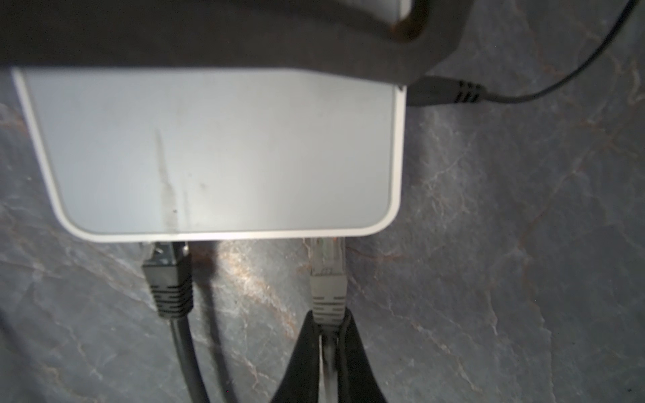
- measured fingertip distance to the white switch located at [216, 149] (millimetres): 75
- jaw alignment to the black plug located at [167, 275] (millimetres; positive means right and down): (-56, -26)
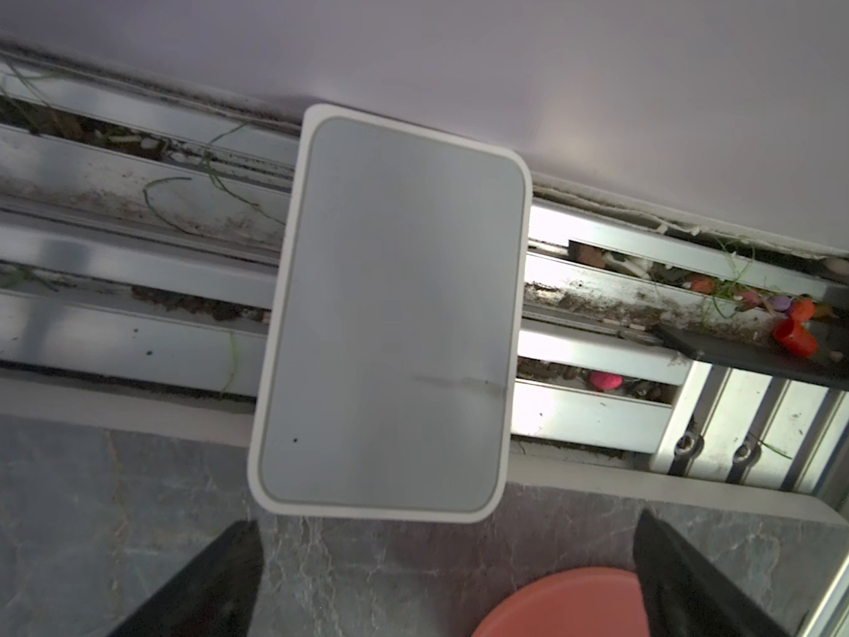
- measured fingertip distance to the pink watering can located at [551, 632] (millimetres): 103
